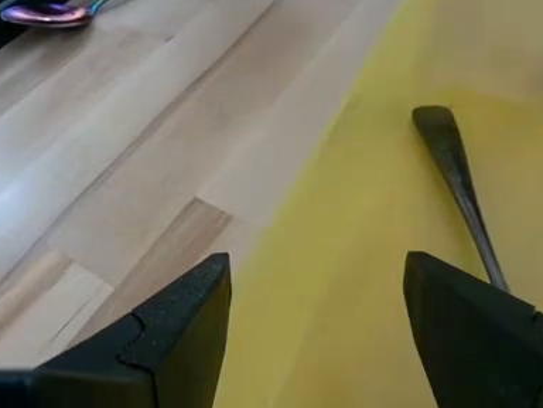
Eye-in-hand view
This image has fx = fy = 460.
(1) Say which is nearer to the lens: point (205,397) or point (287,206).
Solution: Point (205,397).
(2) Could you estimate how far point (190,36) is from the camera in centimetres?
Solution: Approximately 28.2cm.
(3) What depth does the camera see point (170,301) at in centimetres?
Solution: Approximately 8.1cm.
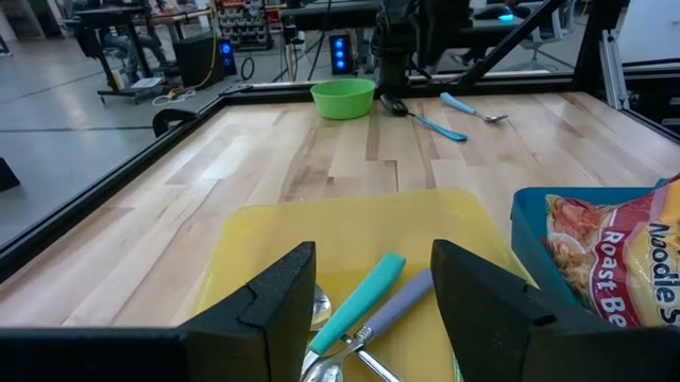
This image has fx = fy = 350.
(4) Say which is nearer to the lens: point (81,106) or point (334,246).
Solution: Point (334,246).
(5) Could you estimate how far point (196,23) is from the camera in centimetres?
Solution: Approximately 465.9cm.
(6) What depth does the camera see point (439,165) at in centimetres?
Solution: Approximately 44.7cm.
